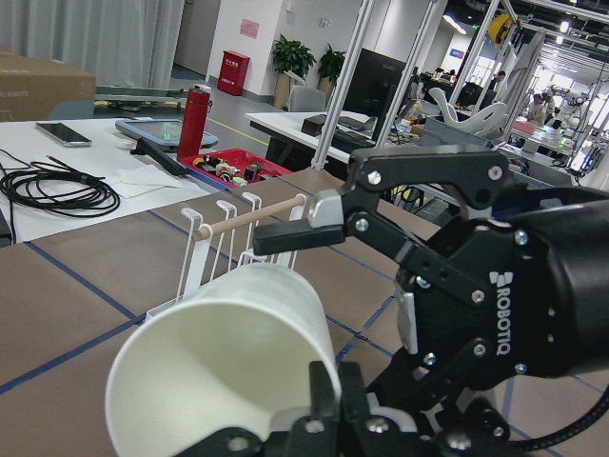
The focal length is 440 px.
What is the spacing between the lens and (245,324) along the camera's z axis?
8.26 inches

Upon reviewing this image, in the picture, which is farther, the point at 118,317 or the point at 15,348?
the point at 118,317

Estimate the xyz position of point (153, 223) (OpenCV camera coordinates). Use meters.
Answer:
(-0.289, -0.014, 0.833)

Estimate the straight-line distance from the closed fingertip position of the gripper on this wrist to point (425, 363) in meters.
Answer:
0.052

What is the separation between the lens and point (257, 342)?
21.0 centimetres

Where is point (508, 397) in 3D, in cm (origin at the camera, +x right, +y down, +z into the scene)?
(31.5, 26.1, 68.8)

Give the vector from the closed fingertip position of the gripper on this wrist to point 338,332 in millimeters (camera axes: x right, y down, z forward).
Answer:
(38, 106, 543)

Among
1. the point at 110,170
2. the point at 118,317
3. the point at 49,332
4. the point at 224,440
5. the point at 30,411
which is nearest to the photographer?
the point at 224,440

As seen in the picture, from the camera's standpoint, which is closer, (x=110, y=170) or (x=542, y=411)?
(x=542, y=411)

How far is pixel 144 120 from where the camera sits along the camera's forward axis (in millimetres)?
1518

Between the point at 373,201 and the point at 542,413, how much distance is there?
2.211 feet

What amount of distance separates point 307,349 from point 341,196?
7.5 cm

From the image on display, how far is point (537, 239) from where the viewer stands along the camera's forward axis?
0.178 meters

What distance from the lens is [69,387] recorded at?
473mm

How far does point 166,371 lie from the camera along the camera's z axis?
0.600 feet

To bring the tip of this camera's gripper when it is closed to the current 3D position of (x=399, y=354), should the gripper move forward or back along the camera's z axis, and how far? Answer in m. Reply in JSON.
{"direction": "forward", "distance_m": 0.049}

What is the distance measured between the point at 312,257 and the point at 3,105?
2.491 m

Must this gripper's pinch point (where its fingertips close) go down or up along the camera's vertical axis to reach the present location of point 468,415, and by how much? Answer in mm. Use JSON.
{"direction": "down", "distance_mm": 29}

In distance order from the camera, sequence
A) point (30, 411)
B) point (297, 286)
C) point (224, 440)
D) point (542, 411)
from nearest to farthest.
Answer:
point (224, 440) → point (297, 286) → point (30, 411) → point (542, 411)

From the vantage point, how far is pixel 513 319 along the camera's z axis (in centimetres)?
19.0

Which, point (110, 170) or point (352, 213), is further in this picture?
point (110, 170)

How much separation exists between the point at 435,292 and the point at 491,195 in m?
0.046

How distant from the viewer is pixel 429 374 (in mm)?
193

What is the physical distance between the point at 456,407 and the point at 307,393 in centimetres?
7.2

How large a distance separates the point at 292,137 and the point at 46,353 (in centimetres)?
170.9

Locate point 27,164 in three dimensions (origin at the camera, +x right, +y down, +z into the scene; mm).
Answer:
(-664, -157, 1046)

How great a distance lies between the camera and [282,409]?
20.4 centimetres
